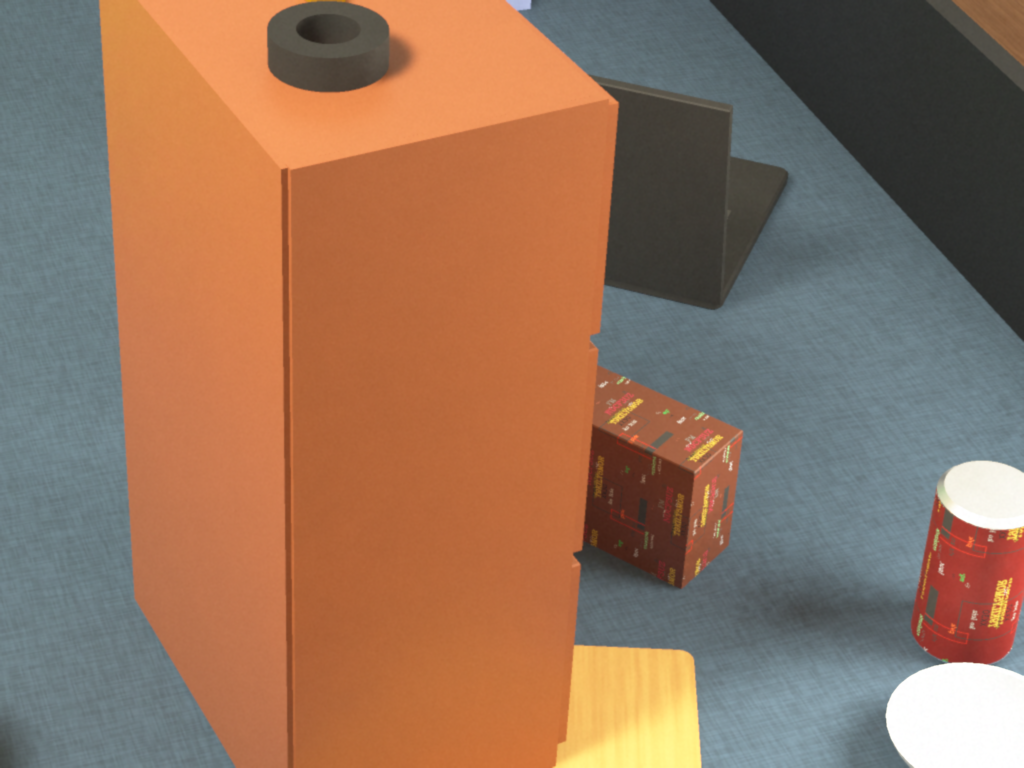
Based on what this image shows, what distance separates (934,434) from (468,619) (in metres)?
0.528

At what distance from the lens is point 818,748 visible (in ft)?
4.842

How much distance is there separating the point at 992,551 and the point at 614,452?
0.824 feet

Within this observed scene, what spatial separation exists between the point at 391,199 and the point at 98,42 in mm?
1081

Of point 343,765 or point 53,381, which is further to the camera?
point 53,381

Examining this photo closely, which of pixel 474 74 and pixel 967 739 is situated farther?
pixel 967 739

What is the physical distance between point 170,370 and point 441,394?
0.643 feet

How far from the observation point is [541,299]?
1235mm

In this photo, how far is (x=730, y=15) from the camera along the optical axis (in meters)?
2.248

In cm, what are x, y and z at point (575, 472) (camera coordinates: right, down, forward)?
(3.5, 4.8, 131.7)

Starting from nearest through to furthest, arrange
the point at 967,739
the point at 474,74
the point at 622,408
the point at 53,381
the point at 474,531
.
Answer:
1. the point at 474,74
2. the point at 474,531
3. the point at 967,739
4. the point at 622,408
5. the point at 53,381

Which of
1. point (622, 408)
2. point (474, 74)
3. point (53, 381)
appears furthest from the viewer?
point (53, 381)

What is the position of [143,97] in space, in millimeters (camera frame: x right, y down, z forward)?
(-195, -151, 1277)

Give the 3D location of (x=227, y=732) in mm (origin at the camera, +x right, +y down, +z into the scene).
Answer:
(-169, 207, 1434)

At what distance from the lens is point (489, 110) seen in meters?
1.169

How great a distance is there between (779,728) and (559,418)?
0.312 metres

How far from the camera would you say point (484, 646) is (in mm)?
1360

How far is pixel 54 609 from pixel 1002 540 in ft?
1.964

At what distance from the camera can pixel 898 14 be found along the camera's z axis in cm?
194.4

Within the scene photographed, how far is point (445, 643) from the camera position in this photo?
134.3cm

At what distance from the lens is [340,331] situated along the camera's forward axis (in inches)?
46.55

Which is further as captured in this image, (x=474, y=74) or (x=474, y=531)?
(x=474, y=531)

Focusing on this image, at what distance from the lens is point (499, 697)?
139.0cm
